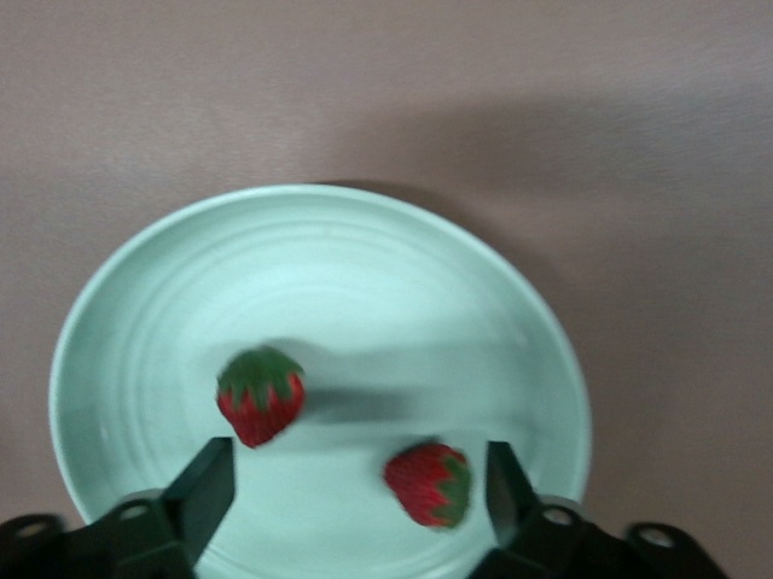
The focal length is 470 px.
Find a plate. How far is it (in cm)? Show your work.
Position in the image: (314, 267)
Edges: (50, 381), (583, 381)
Apparent size = 583 − 50 = 533 px
Actual size ≈ 18.9 cm
Distance = focal length × actual size ÷ apparent size = 470 × 18.9 ÷ 533 = 16.7 cm
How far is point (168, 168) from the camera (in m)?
0.170
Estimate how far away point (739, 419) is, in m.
0.190
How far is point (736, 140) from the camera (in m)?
0.161
